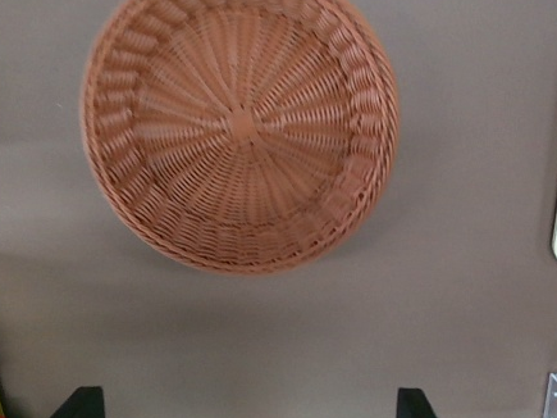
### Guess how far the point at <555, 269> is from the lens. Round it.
57 centimetres from the camera.

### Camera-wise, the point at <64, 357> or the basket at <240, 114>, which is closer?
The basket at <240, 114>, it seems.

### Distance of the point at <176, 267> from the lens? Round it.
57 centimetres or so.

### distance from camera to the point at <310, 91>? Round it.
50 centimetres from the camera.

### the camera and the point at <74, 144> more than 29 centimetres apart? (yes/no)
yes

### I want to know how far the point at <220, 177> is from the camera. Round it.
53 centimetres.

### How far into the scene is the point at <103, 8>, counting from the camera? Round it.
Roughly 48 centimetres.

